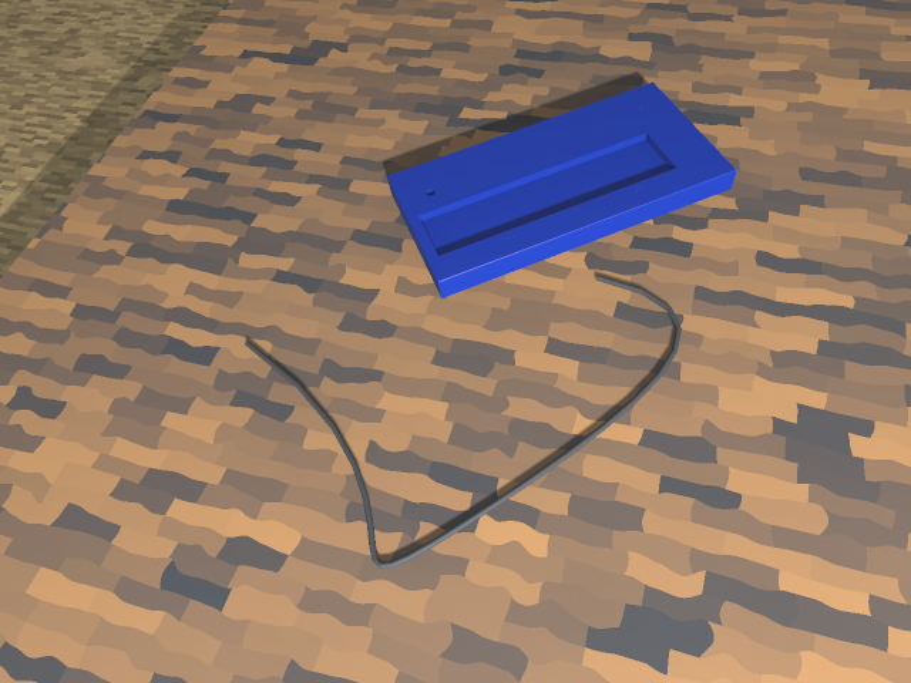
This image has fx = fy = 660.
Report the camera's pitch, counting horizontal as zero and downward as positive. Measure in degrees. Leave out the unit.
57

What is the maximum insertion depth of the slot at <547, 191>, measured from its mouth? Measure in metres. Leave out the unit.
0.006

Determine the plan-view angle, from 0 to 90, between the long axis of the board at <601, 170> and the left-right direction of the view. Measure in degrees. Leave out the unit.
21

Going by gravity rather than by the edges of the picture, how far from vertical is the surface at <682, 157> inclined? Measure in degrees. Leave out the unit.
90

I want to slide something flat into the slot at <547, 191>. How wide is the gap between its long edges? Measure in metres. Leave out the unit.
0.037

